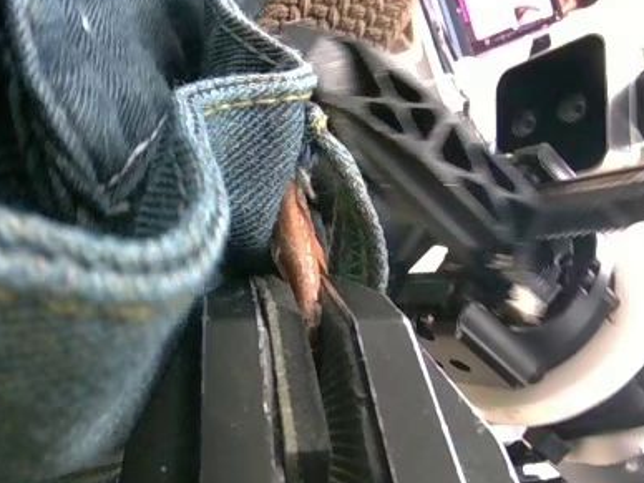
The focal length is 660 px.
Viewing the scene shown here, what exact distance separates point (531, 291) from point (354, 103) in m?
0.064

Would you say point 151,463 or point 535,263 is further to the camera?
point 535,263

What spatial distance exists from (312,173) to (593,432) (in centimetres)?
14.1

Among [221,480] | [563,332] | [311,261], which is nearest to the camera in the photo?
[221,480]

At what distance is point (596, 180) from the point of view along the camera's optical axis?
139 millimetres

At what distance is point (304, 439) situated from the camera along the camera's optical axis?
0.061m

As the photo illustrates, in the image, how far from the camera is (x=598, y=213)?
136 mm

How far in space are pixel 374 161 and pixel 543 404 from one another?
84mm

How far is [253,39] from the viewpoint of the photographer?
0.094 m

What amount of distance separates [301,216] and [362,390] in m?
0.033

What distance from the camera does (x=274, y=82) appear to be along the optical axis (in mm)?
90

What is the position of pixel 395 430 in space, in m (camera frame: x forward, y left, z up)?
(0.063, -0.007, -0.018)

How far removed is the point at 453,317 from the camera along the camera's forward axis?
15.6 cm

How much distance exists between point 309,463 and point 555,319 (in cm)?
11.3

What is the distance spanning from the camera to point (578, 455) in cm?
20.8

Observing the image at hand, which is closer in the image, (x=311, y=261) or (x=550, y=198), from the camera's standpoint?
(x=311, y=261)

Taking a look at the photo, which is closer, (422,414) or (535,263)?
(422,414)

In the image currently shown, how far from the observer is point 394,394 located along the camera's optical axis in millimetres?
66

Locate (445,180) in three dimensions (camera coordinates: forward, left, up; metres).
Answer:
(0.121, -0.022, 0.011)

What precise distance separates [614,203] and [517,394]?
56 millimetres

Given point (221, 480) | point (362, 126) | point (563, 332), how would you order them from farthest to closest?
1. point (563, 332)
2. point (362, 126)
3. point (221, 480)

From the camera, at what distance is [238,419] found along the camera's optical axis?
0.200 ft

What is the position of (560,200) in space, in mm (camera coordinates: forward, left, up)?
(138, -48, 8)
